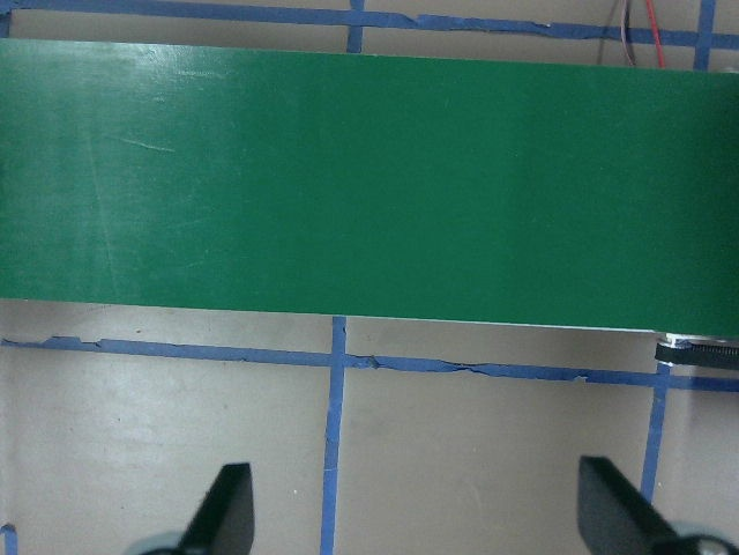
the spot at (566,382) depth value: 0.393 meters.
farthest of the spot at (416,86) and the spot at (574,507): The spot at (574,507).
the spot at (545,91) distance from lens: 0.302 meters.
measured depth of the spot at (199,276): 0.318 meters.
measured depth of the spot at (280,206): 0.313 meters.
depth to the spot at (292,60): 0.301 meters.
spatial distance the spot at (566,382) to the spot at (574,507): 0.098 meters.
